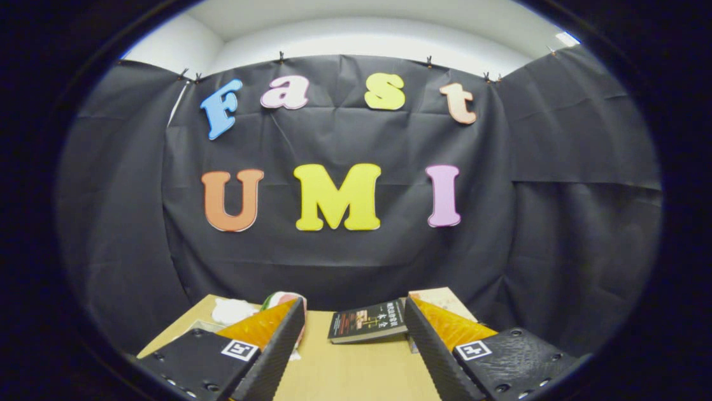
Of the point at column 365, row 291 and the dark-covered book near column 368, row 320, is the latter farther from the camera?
No
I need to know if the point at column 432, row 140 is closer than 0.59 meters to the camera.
No
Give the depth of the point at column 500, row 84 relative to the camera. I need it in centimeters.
I'd estimate 76.6 centimeters.
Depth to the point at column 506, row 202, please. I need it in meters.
Roughly 0.824 meters from the viewpoint.
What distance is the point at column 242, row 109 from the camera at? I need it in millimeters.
I'd say 839 millimeters.
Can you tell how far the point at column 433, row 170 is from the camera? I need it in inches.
That's 33.3 inches.
